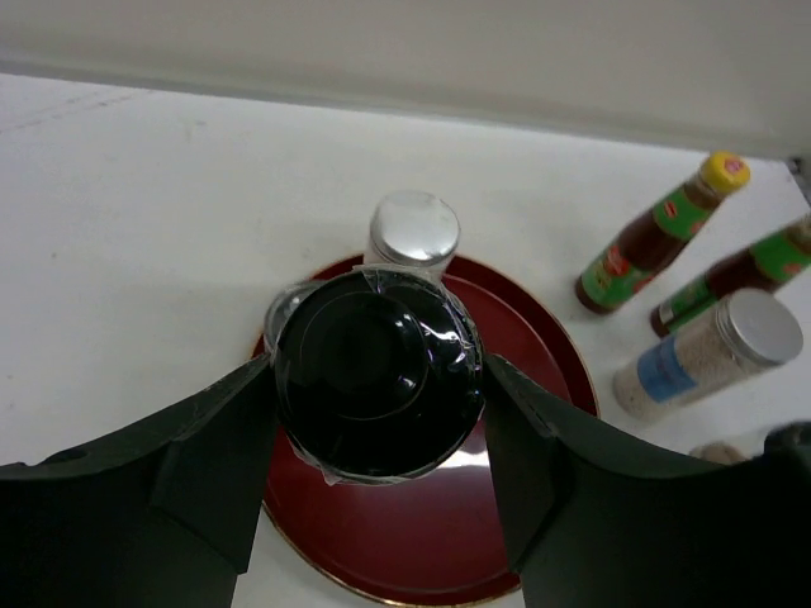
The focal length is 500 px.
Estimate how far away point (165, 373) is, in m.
0.401
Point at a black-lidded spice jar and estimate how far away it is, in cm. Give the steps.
Position in the image: (378, 367)
Edge pixels: (360, 270), (397, 481)
Span in the image = sqrt((397 - 360)**2 + (481 - 270)**2) = 214 px
Physical span ~ 5.7 cm
Distance from the camera = focal length * physical span / span in the image = 500 * 5.7 / 214 = 13.3 cm
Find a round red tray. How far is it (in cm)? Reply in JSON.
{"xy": [418, 546], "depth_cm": 37.1}
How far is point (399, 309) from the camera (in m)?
0.128
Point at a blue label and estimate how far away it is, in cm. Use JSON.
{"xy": [665, 371], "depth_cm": 40.5}
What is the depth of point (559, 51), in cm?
56.6
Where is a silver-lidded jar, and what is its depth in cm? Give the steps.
Position in the image: (412, 233)
Edge pixels: (370, 221), (457, 245)
Span in the image = sqrt((457 - 370)**2 + (245 - 221)**2) = 90 px
Physical span ~ 5.9 cm
Distance from the camera = focal length * physical span / span in the image = 500 * 5.9 / 90 = 32.8 cm
